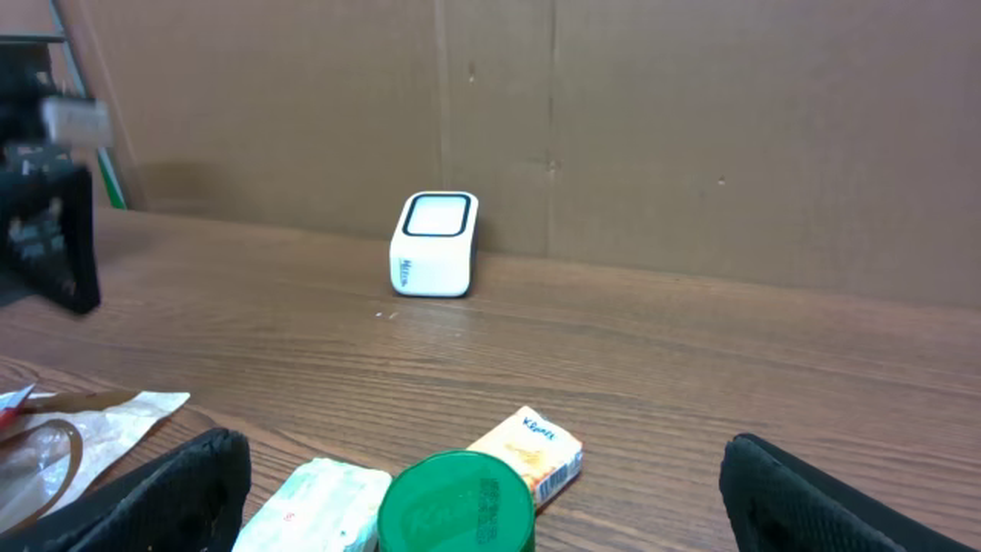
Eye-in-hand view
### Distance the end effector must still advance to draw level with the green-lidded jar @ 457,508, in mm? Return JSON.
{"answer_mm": 75}

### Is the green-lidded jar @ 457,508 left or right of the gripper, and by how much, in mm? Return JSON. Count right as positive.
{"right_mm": -12}

